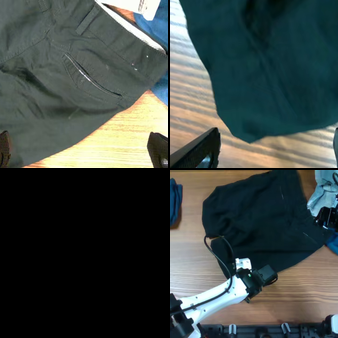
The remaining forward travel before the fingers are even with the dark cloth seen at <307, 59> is 2.0in.
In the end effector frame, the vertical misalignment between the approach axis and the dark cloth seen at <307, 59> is 1.2in up.
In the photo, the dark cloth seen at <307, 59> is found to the right of the gripper.
